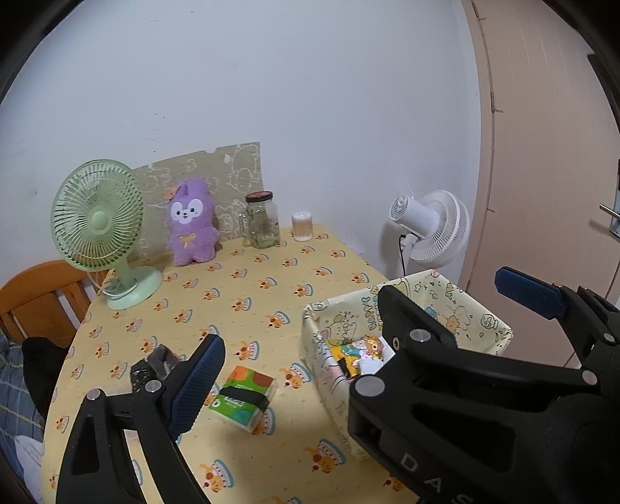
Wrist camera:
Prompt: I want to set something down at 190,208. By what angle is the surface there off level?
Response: 53°

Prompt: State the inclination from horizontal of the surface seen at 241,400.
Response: 2°

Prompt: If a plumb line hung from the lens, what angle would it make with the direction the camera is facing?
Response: 64°

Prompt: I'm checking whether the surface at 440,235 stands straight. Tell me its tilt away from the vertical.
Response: 29°

